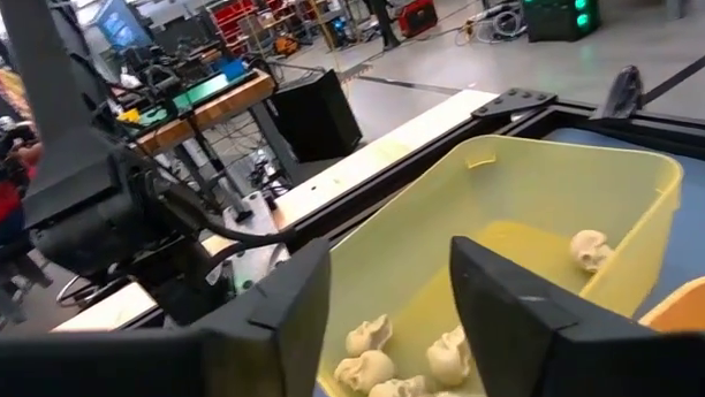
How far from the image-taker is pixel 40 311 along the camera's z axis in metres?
2.039

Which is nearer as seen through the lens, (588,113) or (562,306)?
(562,306)

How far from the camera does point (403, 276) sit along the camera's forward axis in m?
0.259

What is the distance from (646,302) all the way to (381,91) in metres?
3.229

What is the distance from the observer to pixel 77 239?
0.239 m

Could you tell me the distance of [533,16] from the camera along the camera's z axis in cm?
281.2

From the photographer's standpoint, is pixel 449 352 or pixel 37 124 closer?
pixel 449 352

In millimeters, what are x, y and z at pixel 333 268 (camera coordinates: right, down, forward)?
(-12, 44, 234)

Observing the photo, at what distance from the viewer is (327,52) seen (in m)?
4.571

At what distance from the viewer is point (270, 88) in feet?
4.826

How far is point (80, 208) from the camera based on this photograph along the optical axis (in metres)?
0.239

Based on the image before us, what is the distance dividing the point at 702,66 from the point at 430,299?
233.3cm

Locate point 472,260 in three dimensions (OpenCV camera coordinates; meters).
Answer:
(0.029, 0.015, 0.090)

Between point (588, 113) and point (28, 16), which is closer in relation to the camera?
point (28, 16)

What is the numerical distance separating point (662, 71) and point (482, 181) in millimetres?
2218

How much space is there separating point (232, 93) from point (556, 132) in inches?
51.87

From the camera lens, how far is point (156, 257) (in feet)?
0.904

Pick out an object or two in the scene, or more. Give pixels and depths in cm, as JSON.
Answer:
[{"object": "green tray", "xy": [529, 210], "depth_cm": 26.1}]
